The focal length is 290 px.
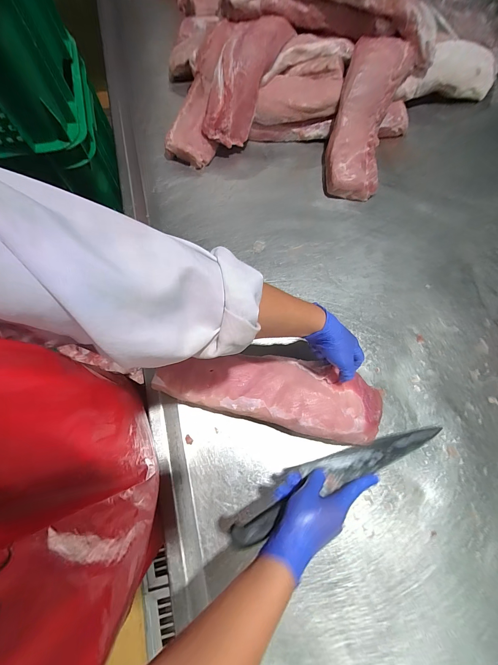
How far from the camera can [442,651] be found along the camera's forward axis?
43.4 cm

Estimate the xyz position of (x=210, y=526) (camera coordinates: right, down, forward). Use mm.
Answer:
(-64, 322, 477)

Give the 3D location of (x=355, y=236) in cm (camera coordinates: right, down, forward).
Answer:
(25.9, -23.1, 69.4)

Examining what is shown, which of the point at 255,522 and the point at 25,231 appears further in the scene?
the point at 255,522

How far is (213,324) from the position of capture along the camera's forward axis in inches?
12.49

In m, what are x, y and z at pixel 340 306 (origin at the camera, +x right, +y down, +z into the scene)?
(0.202, -0.057, 0.633)

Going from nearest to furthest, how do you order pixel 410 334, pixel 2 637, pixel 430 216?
1. pixel 2 637
2. pixel 410 334
3. pixel 430 216

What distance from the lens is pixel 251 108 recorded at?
28.47 inches

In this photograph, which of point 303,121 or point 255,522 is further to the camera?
point 303,121

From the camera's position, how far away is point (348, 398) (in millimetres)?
485

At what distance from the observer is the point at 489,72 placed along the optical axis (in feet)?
2.653

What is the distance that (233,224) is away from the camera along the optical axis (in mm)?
707

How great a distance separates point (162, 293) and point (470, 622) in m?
0.673

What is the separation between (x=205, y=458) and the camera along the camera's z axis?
1.681 ft

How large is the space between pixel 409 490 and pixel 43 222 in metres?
0.639

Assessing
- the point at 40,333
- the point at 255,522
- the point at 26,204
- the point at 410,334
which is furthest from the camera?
the point at 410,334

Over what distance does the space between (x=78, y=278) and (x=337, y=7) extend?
0.952 m

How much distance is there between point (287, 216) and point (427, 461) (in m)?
0.603

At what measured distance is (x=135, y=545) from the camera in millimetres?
306

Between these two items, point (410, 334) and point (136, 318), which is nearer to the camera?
point (136, 318)

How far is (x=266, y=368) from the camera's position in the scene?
1.687 ft

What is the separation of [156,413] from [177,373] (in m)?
0.087

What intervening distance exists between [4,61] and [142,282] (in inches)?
18.30
